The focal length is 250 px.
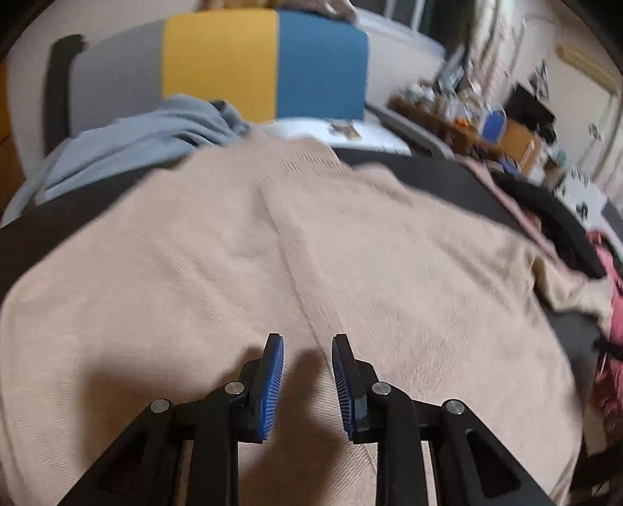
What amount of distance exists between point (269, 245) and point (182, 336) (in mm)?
95

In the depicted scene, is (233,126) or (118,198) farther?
(233,126)

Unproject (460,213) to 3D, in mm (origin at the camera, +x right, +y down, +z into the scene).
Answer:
(193, -55, 279)

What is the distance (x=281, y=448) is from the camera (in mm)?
96

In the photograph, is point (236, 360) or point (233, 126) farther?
point (233, 126)

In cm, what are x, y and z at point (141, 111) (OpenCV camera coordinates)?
(-55.7, -48.4, 58.3)

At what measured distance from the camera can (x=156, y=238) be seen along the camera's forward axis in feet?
0.59

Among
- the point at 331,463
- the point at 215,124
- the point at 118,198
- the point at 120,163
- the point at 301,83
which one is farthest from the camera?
the point at 301,83

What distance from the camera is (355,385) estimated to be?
0.08 metres

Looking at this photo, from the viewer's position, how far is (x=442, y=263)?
21.2 cm

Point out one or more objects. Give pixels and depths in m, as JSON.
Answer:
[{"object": "beige knit garment", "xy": [272, 256], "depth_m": 0.187}, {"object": "dark table", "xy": [445, 177], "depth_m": 0.406}, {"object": "grey-blue garment", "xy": [143, 135], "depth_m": 0.471}, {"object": "cluttered shelf", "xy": [473, 119], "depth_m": 1.037}]

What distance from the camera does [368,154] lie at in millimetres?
402

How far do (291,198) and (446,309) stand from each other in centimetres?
17.3

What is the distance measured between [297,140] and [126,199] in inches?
9.91

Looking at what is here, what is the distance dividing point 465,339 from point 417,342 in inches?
1.71

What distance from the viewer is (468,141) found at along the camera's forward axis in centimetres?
88.8

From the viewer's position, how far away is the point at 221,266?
0.561 ft

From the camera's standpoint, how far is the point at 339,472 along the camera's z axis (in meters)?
0.09
